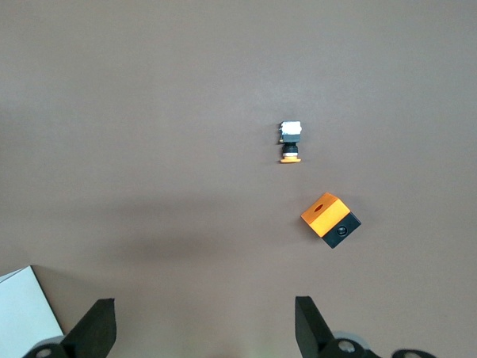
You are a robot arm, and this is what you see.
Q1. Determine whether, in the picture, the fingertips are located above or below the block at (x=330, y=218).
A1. below

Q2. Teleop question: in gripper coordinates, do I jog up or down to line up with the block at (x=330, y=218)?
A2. down

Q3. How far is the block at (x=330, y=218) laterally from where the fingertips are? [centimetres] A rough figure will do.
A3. right 20 centimetres

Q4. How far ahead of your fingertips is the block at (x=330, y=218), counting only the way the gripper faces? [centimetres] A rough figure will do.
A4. 39 centimetres

